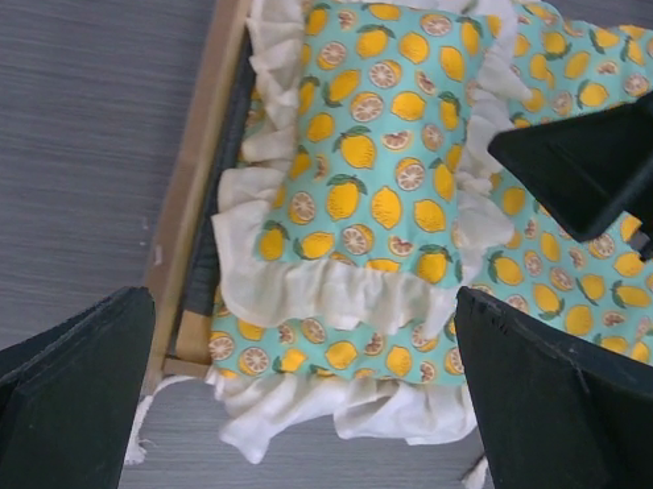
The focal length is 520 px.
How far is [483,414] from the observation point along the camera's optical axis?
12.7 cm

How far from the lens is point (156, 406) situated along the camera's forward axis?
1.409 feet

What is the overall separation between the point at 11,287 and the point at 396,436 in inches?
12.84

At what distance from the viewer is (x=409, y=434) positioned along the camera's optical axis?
36.6 cm

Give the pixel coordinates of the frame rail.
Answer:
[202,156]

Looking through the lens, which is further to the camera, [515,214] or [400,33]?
[515,214]

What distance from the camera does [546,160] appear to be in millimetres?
257

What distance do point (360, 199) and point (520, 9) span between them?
21.3 cm

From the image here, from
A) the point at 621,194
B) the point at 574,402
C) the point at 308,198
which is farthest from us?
the point at 308,198

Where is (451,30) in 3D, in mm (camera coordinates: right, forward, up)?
(81, 334, 139)

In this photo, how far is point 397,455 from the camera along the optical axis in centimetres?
47.5

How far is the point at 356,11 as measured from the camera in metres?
0.340

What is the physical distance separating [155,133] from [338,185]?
0.233 meters

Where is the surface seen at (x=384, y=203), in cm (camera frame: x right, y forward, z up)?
(3.4, 31.0, 2.4)

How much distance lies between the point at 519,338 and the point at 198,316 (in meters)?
0.290

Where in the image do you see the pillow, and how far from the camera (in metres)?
[380,168], 0.309 metres

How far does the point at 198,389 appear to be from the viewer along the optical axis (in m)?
0.440

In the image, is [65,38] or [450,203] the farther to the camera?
[65,38]

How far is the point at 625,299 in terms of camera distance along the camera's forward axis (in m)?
0.386
